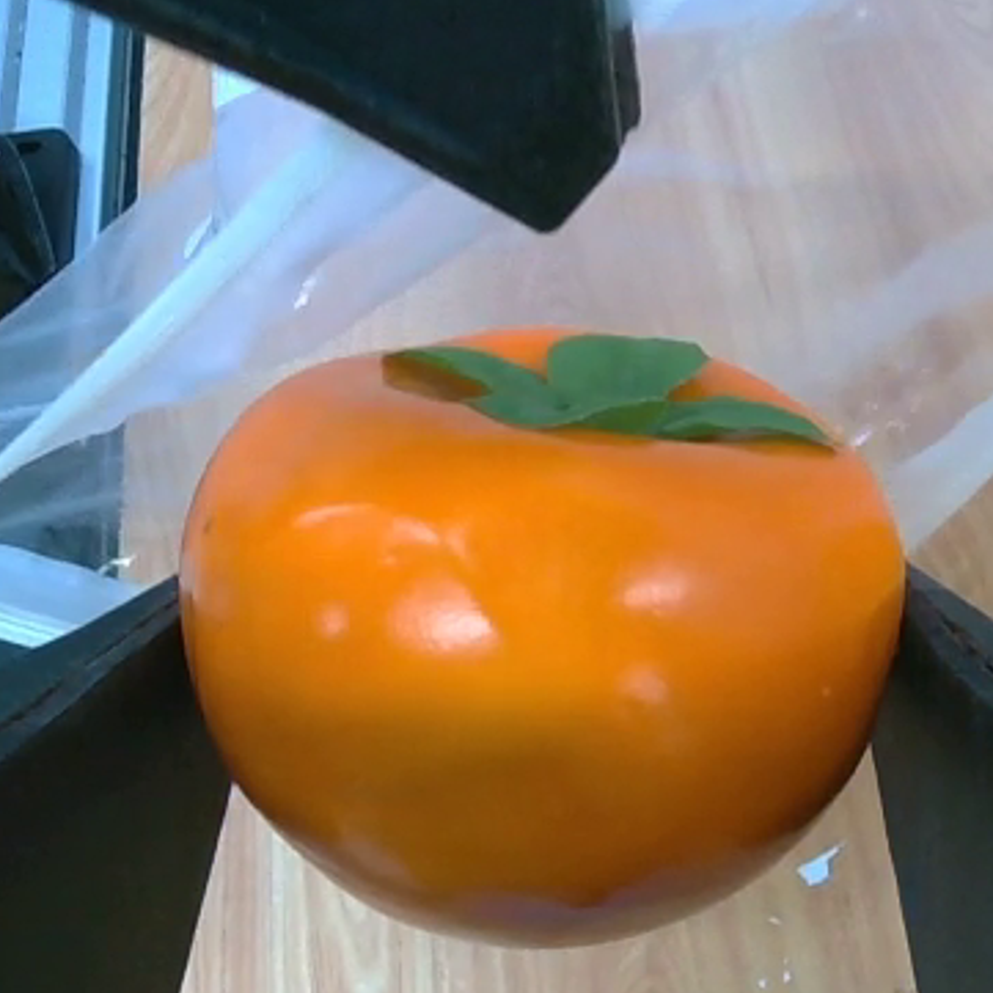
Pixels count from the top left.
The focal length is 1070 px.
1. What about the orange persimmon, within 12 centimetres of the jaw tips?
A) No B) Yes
B
